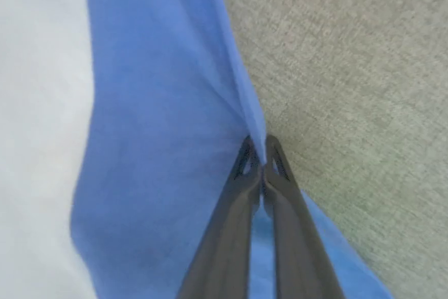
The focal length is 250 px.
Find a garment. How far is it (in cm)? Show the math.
Position in the image: (177, 112)
Opposite edges: (91, 117), (263, 120)
Span in pixels = sqrt((263 - 91)^2 + (120 - 117)^2) = 172 px
True span ≈ 6.4 cm
Distance from the camera = focal length * true span / span in pixels = 250 * 6.4 / 172 = 9.3 cm
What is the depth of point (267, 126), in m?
0.089
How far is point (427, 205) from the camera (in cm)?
9.3
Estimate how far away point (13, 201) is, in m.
0.101
